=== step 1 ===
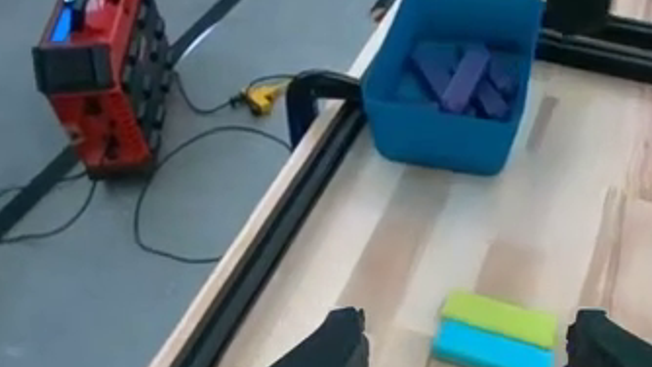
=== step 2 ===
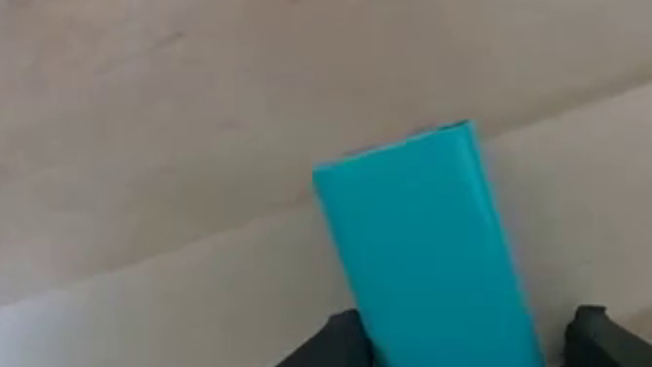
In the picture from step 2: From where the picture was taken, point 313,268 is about 0.1 m away.
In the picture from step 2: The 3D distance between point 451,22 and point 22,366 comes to 0.1 m.
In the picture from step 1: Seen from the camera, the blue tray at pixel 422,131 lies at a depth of 0.5 m.
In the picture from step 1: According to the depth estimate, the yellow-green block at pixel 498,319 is 0.4 m from the camera.
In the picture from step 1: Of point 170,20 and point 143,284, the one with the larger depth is point 170,20.
